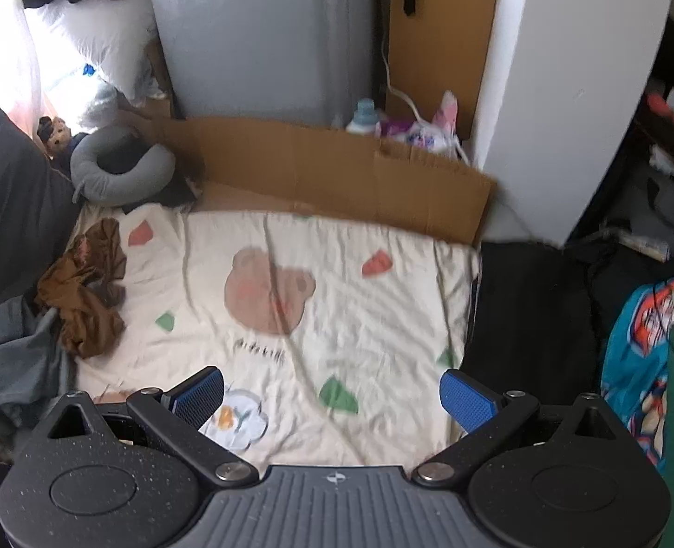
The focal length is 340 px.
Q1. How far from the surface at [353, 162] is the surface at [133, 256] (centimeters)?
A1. 55.5

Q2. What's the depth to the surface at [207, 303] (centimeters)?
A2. 67.8

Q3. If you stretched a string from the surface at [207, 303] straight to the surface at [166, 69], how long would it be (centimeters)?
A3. 62.1

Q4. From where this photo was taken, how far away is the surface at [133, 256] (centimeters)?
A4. 72.5

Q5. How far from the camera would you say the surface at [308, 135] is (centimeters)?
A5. 69.3

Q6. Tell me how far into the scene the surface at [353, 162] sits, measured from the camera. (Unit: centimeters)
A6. 70.0

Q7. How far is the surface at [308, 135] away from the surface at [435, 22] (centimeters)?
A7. 42.8

